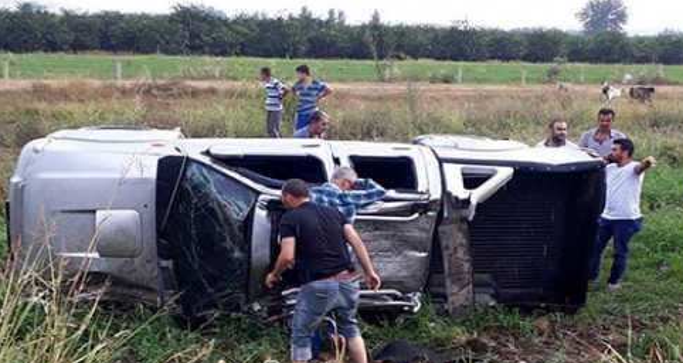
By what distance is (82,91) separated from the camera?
789 inches

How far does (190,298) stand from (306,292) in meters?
1.05

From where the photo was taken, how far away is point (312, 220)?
5269 millimetres

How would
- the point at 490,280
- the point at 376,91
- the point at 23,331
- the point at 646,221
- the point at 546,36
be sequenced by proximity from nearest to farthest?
the point at 23,331 < the point at 490,280 < the point at 646,221 < the point at 376,91 < the point at 546,36

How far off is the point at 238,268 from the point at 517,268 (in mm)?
2257

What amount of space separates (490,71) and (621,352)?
110 ft

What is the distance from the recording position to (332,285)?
210 inches

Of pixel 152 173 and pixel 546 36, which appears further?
pixel 546 36

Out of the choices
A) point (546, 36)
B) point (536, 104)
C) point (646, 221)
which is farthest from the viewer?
point (546, 36)

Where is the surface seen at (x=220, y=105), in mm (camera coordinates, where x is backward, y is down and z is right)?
(-16353, -1361, -2173)

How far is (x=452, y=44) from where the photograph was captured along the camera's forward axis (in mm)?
45539

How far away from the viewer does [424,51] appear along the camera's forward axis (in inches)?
1745

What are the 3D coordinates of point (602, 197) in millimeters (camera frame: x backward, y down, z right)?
(-6597, 120, 1922)

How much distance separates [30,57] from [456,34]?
2042 centimetres

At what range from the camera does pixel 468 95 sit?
25.4 m

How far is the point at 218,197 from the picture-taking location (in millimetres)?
5894

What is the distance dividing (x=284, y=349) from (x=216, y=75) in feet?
74.9

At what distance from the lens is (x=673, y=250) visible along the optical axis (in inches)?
358

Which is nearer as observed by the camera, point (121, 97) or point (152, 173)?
point (152, 173)

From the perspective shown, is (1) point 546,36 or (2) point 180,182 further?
(1) point 546,36

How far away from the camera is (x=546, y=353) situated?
244 inches

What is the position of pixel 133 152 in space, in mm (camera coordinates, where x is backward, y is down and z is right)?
(-6370, -203, -1445)

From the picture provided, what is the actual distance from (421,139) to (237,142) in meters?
1.54
